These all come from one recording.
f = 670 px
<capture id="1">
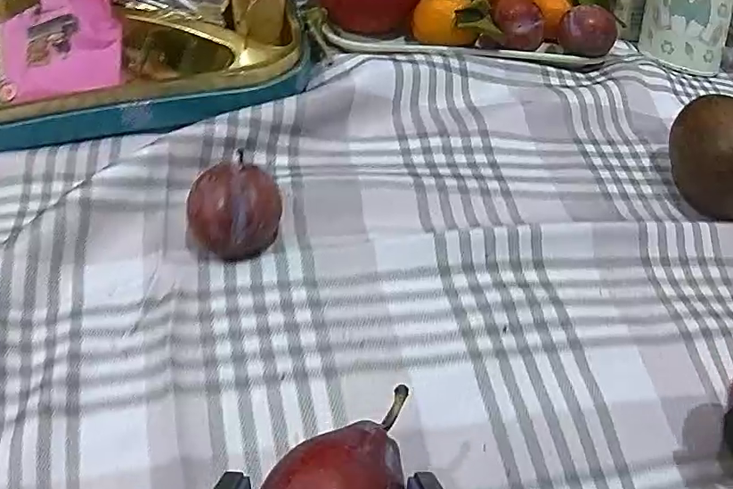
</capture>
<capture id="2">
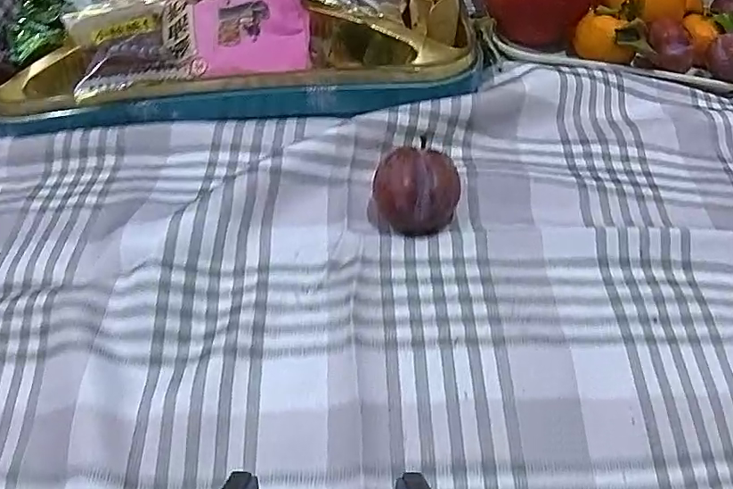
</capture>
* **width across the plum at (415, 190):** 40 millimetres
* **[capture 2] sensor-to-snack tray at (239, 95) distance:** 342 millimetres
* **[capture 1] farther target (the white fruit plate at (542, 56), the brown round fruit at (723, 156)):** the white fruit plate
